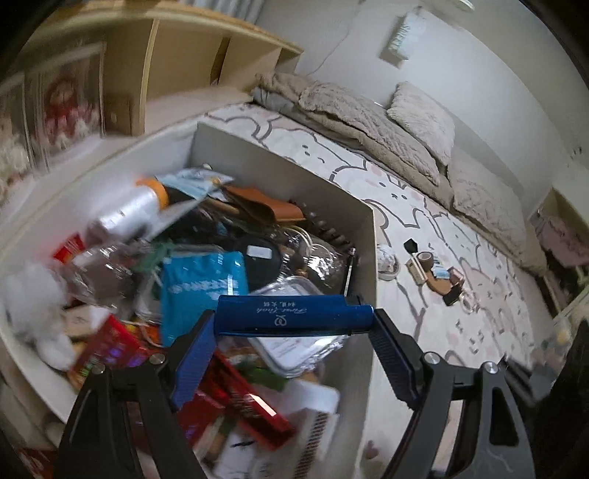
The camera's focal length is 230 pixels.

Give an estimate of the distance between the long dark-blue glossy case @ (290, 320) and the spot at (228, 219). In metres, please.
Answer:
0.142
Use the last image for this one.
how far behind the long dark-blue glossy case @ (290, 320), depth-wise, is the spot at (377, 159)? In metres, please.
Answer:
0.675
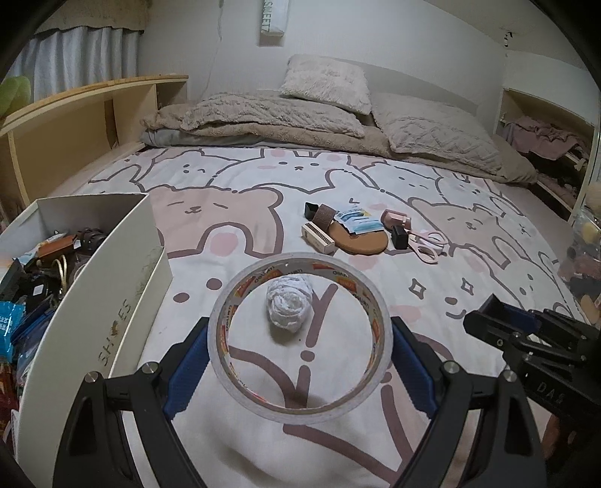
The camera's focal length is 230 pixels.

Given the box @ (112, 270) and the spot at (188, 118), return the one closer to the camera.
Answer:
box @ (112, 270)
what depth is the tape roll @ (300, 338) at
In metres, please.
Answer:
0.219
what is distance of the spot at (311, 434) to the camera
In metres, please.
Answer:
0.143
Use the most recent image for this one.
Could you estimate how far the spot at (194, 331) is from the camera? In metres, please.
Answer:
0.095
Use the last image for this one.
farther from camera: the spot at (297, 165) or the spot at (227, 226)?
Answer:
spot at (297, 165)
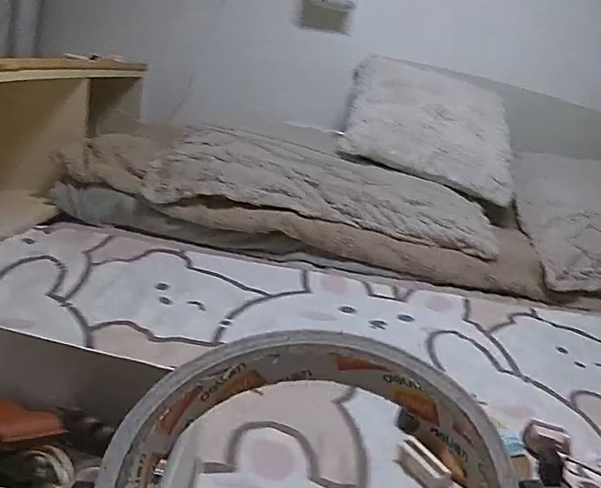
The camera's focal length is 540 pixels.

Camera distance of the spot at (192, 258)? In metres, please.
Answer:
0.872
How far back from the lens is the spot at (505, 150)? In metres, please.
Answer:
1.131
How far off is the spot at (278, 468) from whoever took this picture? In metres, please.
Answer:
0.439
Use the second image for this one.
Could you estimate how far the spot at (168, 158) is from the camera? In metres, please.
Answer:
0.583
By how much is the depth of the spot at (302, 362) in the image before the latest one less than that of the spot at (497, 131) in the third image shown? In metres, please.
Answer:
0.950
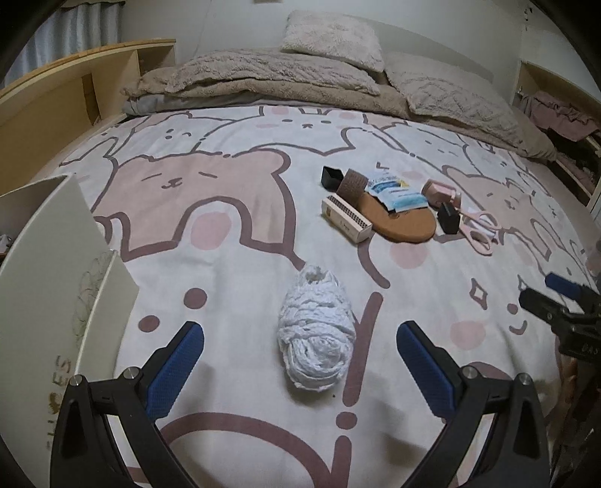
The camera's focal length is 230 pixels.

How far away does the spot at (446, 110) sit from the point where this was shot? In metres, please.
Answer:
0.552
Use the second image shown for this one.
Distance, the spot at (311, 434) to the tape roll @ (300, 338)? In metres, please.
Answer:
0.098
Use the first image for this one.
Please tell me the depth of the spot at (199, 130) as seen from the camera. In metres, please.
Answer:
0.252
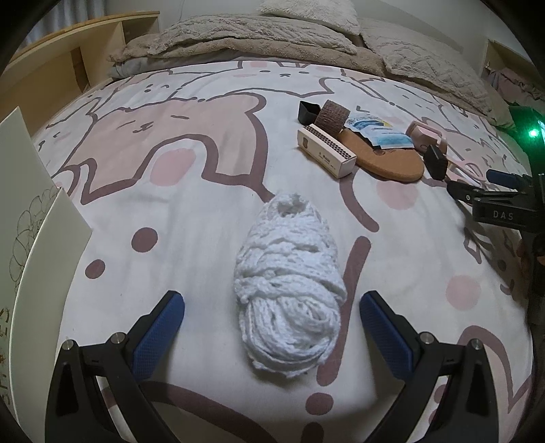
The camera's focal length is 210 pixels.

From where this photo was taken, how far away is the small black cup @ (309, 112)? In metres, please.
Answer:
0.203
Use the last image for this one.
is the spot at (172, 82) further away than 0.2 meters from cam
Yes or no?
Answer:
yes
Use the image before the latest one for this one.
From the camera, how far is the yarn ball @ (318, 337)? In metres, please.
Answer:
0.112
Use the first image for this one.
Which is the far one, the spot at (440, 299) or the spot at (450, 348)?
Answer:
spot at (440, 299)
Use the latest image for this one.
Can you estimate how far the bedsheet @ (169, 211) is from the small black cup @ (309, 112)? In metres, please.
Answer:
0.179
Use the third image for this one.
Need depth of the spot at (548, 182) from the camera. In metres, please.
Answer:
1.145
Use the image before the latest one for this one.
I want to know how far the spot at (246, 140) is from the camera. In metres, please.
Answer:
0.375
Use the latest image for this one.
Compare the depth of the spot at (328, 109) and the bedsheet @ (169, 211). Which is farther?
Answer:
spot at (328, 109)
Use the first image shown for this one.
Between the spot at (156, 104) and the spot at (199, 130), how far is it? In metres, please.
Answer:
0.426
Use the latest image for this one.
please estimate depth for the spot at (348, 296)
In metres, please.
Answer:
0.102
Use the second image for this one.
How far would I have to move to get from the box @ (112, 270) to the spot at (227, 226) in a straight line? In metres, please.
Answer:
0.238
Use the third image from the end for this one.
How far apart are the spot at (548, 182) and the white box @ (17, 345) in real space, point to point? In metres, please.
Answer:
1.130
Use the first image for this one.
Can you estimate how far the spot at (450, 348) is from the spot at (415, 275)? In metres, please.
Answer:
0.168
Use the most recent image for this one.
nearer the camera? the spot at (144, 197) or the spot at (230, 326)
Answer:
spot at (230, 326)
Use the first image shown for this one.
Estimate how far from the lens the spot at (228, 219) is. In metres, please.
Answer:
0.216
